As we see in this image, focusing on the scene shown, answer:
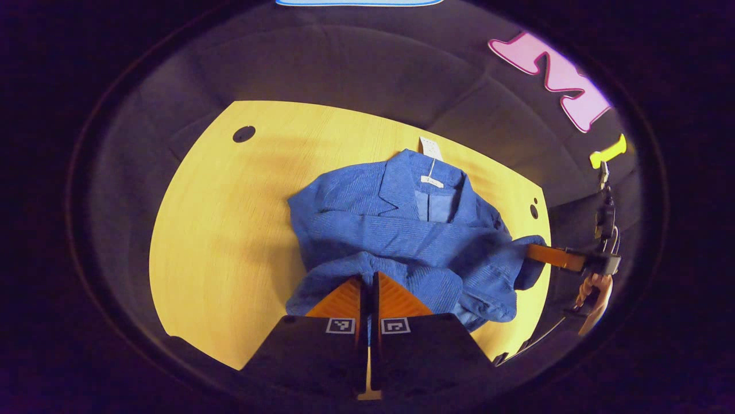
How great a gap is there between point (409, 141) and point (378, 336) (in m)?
0.440

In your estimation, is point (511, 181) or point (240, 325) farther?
point (511, 181)

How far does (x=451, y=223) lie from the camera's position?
1.056 ft

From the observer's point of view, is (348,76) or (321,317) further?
(348,76)

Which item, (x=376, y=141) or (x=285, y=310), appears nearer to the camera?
(x=285, y=310)

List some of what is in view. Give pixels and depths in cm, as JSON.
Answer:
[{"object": "blue jacket", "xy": [401, 235], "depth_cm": 29.4}, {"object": "yellow table", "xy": [229, 230], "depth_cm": 26.3}]

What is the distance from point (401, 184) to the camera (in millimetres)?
343

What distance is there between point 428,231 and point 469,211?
0.122 meters

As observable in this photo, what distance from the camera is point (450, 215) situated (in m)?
0.344

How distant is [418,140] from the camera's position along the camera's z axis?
41.7 centimetres

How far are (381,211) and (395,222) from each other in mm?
34

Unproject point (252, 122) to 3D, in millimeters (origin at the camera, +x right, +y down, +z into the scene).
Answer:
(-304, -261, 354)

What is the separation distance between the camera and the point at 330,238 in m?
0.264

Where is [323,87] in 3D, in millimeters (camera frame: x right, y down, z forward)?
(-99, -305, 303)

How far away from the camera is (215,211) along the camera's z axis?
0.887 ft

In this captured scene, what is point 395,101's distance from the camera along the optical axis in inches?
12.84

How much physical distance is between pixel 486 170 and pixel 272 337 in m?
0.583

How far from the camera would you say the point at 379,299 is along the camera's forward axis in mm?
101
